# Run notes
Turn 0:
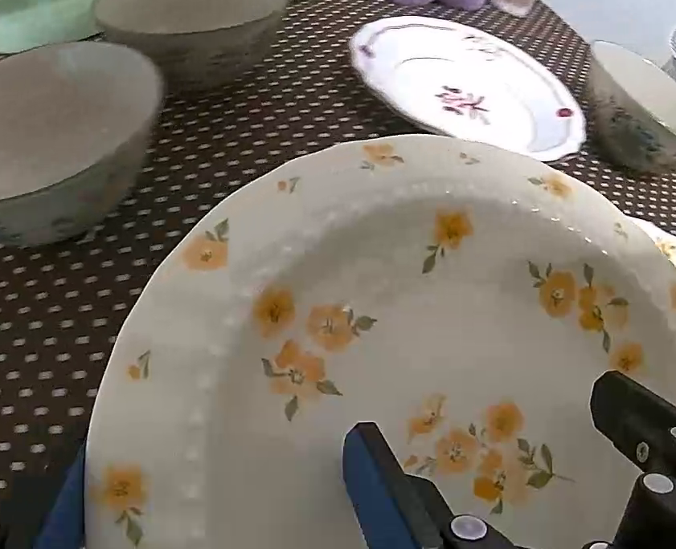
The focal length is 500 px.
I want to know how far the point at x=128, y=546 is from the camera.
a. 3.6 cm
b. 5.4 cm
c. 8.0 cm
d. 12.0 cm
c.
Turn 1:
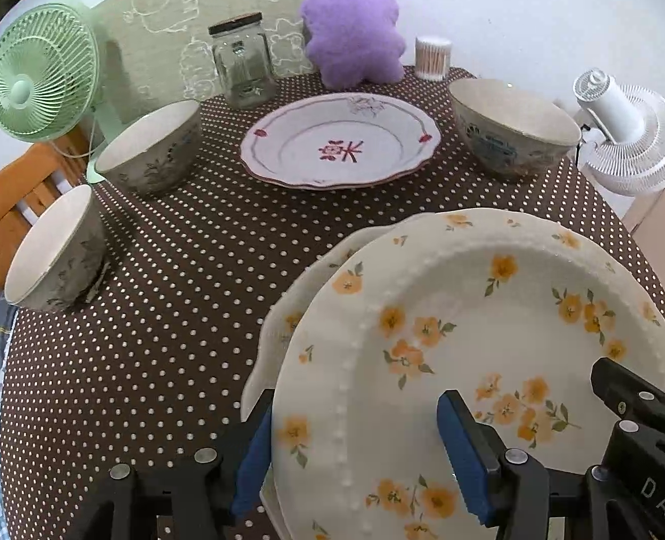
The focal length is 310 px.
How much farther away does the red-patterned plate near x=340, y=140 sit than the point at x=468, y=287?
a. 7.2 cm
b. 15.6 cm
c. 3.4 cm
b.
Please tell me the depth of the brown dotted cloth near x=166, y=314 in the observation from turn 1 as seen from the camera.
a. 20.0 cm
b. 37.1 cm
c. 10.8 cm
a.
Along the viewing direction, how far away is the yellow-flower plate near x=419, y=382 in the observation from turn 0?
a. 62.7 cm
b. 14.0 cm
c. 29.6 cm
b.
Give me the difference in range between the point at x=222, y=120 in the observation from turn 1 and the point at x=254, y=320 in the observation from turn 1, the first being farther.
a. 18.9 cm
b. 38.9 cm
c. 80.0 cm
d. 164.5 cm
a.
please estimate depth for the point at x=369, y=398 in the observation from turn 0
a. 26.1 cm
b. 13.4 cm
b.
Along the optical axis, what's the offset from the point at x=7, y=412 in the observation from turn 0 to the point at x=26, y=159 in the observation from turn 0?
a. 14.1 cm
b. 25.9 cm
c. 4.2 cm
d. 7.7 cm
c.
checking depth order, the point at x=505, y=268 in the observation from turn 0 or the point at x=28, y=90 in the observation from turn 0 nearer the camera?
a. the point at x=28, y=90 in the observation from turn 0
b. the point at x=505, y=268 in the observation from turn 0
b.
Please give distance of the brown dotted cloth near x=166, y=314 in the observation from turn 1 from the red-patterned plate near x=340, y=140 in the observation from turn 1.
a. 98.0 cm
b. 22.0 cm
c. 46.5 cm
b.
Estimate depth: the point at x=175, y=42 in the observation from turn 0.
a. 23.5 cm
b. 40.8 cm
a.
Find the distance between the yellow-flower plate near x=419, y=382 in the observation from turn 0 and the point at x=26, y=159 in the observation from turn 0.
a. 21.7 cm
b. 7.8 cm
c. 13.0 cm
a.
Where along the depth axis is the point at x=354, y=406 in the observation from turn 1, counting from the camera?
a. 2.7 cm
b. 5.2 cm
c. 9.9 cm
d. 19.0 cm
c.
